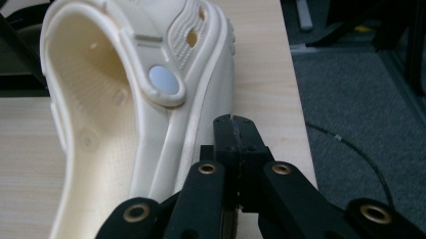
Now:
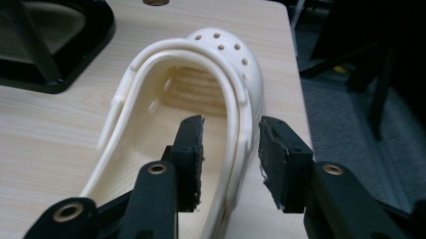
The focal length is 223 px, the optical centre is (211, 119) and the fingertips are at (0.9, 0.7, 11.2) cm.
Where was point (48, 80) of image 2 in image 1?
[45, 84]
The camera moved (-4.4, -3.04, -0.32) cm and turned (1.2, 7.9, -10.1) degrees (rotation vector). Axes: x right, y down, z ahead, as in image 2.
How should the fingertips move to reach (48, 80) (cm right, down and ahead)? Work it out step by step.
Same point in image 1: (45, 84)
Lens distortion: small
Without the rotation = (45, 84) rotated by (-1.2, -7.9, 10.1) degrees = (2, 50)
Disparity in x = 2 - 48 = -46 px
Pixels from centre = 2 - 211 = -209 px
Depth = (focal length × move right - pixels from centre × move ahead) / disparity = (223 × (-4.4) - (-209) × (-0.32)) / (-46) = (-981.2 - 66.88) / (-46) = -1048.08 / (-46) = 22.8 cm
Right of the camera = (x - centre x) × depth / focal length = (48 - 211) × 22.8 / 223 = -16.7 cm
Down from the camera = (y - centre y) × depth / focal length = (80 - 119) × 22.8 / 223 = -4.0 cm
From the fingertips = (right, down, depth) - fingertips = (-16.7, -4.0, 22.8) - (0.9, 0.7, 11.2) = (-17.6, -4.7, 11.6) cm
Between the fingers? no
